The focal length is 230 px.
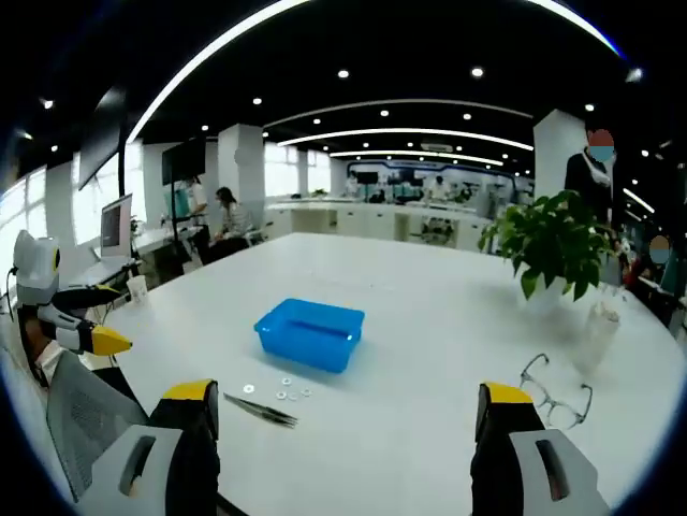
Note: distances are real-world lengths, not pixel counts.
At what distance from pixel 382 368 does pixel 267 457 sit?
0.208 metres

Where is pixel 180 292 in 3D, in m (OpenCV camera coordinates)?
(-0.425, 0.044, 0.472)

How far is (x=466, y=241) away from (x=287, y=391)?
2593mm

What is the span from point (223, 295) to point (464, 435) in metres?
0.539

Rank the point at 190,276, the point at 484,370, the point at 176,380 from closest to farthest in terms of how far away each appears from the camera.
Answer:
the point at 176,380 < the point at 484,370 < the point at 190,276

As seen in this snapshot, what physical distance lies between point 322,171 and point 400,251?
4.774 m

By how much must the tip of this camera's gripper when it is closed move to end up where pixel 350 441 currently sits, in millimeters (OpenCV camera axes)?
(1, 127, 85)

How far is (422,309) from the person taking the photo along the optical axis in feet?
1.555

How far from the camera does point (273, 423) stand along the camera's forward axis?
0.223 m

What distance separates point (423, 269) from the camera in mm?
678

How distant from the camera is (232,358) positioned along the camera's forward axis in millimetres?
312

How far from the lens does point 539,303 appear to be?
489 millimetres

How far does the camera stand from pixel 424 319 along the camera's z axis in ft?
1.436

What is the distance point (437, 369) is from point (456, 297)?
0.263 metres

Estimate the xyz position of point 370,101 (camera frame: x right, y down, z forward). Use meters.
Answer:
(0.375, -2.646, 2.700)

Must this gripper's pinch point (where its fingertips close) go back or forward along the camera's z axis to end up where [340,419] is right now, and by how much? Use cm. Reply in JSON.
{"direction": "forward", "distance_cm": 11.2}

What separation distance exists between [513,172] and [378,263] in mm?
5765

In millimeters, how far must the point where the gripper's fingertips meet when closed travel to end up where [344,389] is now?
182

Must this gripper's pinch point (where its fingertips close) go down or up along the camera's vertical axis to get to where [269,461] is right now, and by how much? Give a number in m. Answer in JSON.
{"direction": "down", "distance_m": 0.139}

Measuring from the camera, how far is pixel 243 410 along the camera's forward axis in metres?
0.233

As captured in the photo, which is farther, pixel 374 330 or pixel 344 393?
pixel 374 330

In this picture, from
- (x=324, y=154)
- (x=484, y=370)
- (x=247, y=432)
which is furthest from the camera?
(x=324, y=154)

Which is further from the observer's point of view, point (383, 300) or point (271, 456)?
point (383, 300)

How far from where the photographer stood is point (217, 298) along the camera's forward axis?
1.528 ft

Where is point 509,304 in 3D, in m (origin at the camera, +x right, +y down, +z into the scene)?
(0.437, 0.077, 0.492)

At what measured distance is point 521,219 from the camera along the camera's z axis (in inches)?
16.43

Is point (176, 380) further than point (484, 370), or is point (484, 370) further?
point (484, 370)
